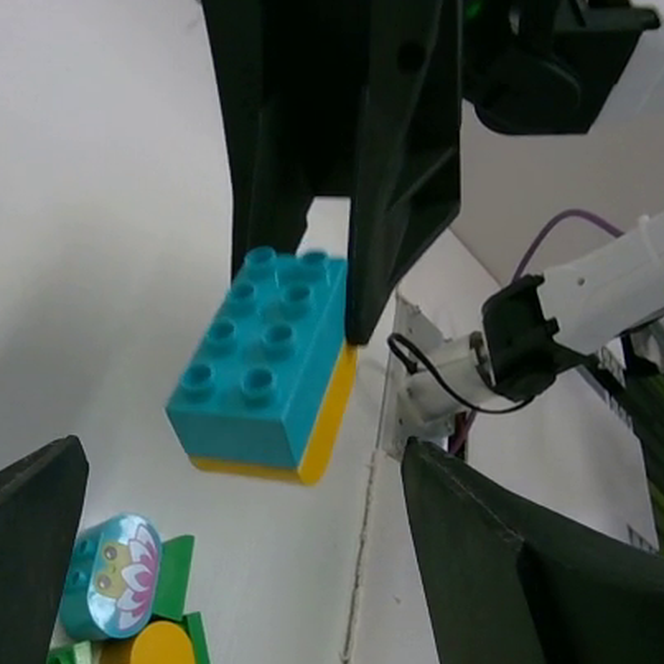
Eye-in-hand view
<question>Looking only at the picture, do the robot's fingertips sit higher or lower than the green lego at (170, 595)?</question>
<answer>higher</answer>
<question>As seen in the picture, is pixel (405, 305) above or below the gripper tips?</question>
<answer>above</answer>
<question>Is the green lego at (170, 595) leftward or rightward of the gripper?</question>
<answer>left</answer>
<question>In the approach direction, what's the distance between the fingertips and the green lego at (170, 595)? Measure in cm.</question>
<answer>5.0 cm</answer>
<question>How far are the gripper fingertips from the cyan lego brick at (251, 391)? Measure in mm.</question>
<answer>15 mm</answer>
